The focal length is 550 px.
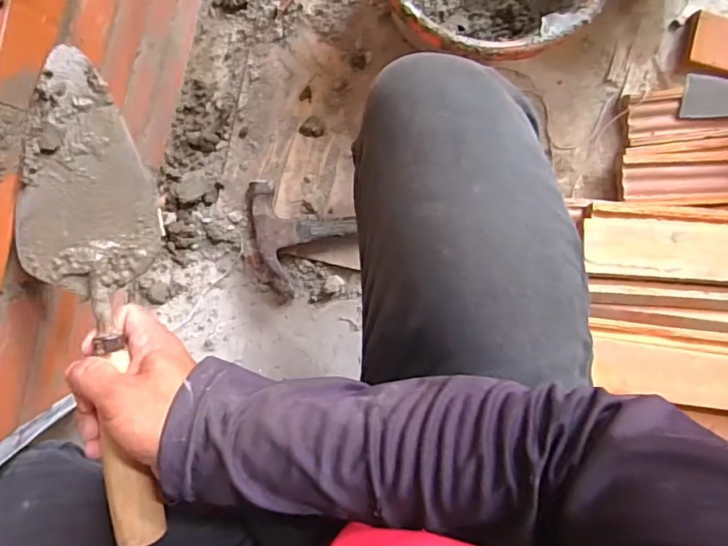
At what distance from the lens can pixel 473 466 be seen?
0.30m

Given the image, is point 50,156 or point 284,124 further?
point 284,124

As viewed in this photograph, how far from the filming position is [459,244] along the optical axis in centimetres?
36.1

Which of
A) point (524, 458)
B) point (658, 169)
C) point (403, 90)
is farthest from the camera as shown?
point (658, 169)

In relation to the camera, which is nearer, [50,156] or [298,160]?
[50,156]

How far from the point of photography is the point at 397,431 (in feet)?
1.02

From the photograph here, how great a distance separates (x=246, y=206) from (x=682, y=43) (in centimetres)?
57.2

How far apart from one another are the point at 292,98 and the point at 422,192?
1.101 ft

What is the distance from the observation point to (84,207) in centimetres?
36.5

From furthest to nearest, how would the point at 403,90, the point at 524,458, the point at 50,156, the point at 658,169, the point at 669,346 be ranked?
1. the point at 658,169
2. the point at 669,346
3. the point at 403,90
4. the point at 50,156
5. the point at 524,458

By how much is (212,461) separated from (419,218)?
20.0 cm

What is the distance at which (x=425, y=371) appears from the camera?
0.38 metres

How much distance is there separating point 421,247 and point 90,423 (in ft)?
0.79

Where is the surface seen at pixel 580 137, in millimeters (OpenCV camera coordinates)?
(269, -168, 686)

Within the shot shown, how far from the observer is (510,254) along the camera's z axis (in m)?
0.36

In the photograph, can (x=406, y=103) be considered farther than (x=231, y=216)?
No

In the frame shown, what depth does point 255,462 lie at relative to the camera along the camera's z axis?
31.1 centimetres

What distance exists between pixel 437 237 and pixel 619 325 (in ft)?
1.09

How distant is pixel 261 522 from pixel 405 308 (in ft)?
0.65

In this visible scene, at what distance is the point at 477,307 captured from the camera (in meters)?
0.36

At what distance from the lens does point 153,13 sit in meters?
0.50

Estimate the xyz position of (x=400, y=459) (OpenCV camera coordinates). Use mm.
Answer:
(20, 105, 305)

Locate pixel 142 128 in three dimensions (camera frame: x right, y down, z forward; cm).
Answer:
(-22.6, -14.7, 55.8)
